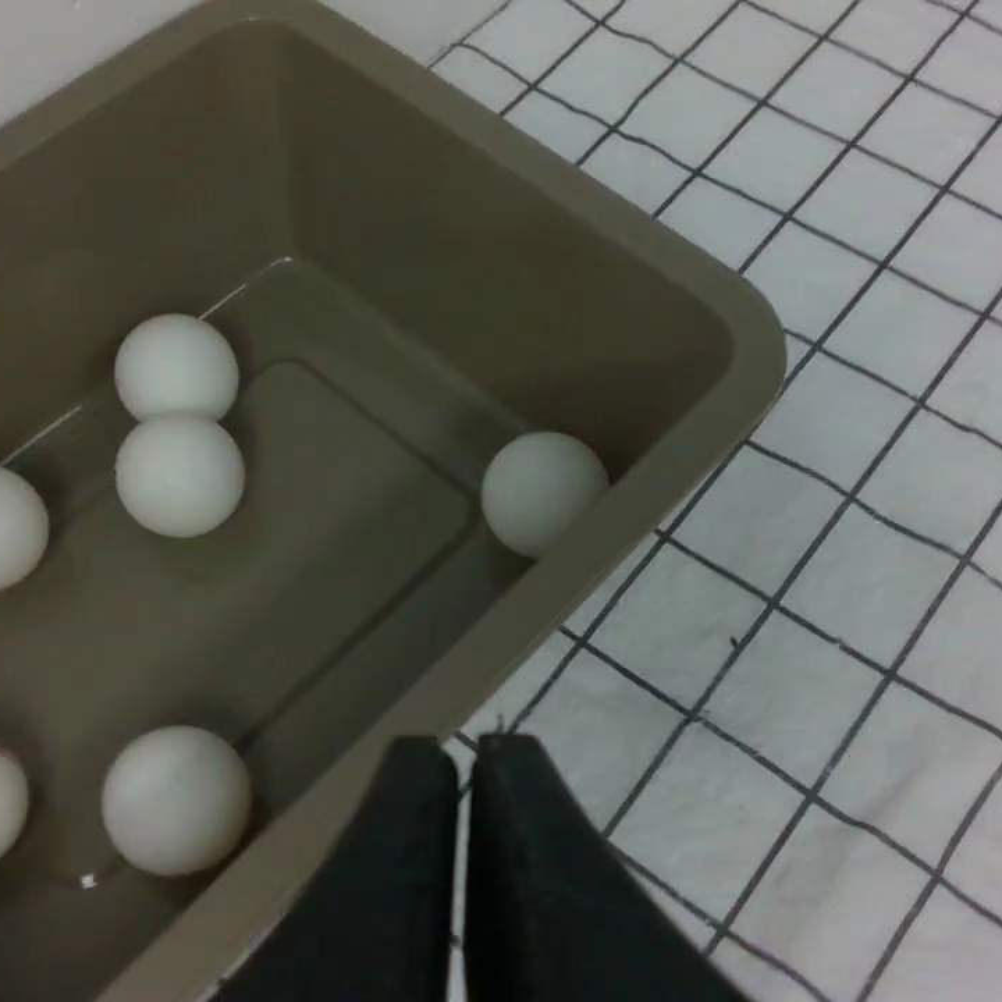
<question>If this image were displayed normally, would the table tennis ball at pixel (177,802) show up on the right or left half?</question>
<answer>left</answer>
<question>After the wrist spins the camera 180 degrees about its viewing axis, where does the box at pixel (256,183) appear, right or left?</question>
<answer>right</answer>
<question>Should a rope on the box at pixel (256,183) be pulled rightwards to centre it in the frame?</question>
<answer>yes</answer>
